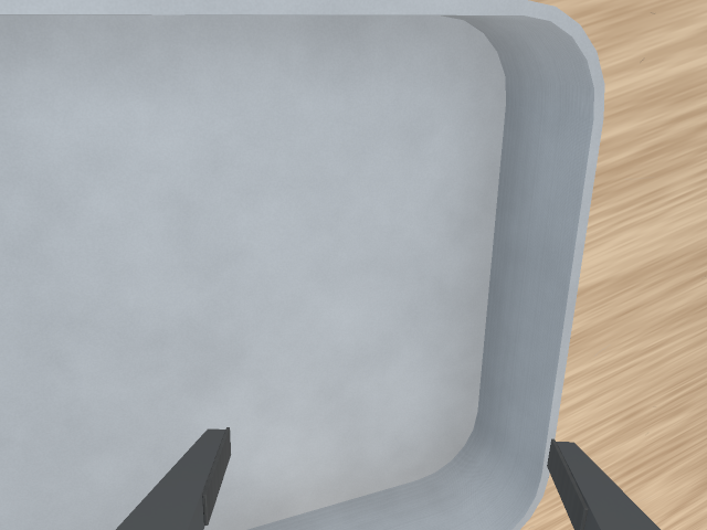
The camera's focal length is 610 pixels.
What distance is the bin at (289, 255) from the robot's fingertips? 5.1 inches
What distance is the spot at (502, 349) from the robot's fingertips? 6.8 inches
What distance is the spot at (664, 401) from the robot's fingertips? 13.1 inches
